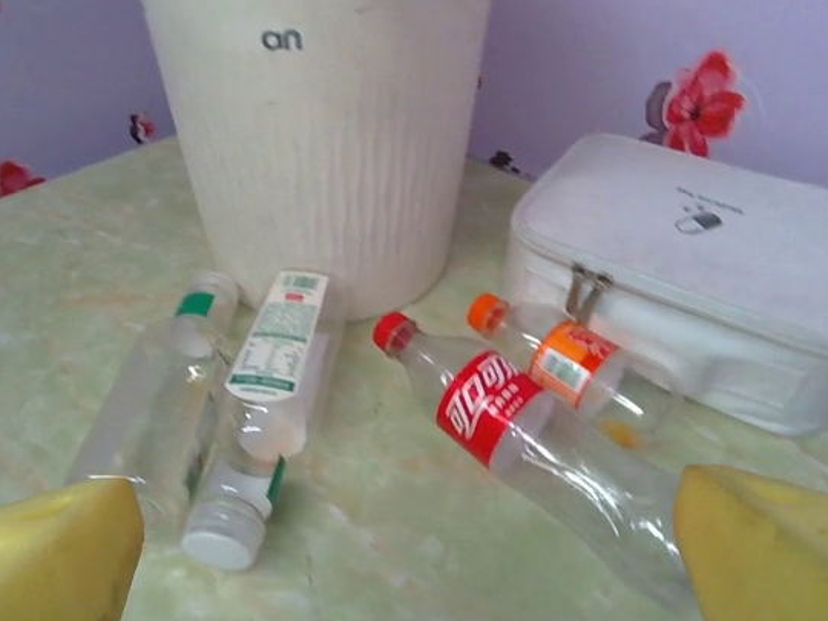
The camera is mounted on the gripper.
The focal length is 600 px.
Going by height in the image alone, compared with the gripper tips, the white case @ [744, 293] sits higher.
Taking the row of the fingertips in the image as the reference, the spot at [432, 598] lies below it.
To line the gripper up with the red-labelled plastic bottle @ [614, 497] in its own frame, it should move 11.7 centimetres right and 17.5 centimetres down.
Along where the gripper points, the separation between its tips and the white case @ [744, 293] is 27.6 centimetres.
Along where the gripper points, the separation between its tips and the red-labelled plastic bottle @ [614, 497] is 17.1 centimetres.
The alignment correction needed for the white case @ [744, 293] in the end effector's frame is 22.6 centimetres right and 10.5 centimetres down.
